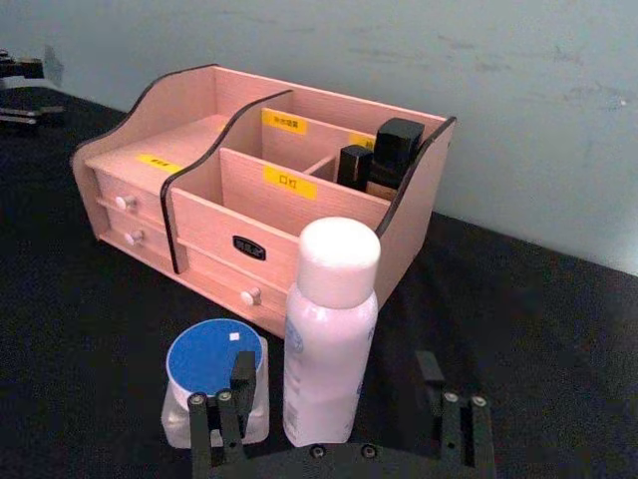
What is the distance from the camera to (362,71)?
0.452m

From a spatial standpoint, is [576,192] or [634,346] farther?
[576,192]

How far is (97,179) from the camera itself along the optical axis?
36.0cm

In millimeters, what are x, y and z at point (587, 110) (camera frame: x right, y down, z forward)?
(252, -120, 362)

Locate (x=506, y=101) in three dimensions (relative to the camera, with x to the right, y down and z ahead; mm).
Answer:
(192, -139, 392)

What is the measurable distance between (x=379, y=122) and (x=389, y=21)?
130 mm

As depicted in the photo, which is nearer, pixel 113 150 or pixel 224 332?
pixel 224 332

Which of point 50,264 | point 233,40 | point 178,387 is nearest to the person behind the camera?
point 178,387

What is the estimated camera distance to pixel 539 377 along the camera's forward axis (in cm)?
28.6

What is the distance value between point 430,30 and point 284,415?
0.381m

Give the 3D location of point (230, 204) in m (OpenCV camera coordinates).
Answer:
(-0.078, -0.033, 0.359)

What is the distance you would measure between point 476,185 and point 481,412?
366mm

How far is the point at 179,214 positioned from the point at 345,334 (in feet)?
0.639

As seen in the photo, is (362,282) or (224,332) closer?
(362,282)

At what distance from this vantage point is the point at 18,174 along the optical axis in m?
0.492

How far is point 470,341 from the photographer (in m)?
0.310

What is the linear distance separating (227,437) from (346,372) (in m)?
0.081

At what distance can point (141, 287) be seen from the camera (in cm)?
34.1

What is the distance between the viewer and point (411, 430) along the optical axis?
25.0cm

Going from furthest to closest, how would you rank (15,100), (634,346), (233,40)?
(15,100)
(233,40)
(634,346)

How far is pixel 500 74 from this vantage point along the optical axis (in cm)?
38.3

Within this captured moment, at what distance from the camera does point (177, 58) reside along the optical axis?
0.581 meters

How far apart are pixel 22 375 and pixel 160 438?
0.114 m
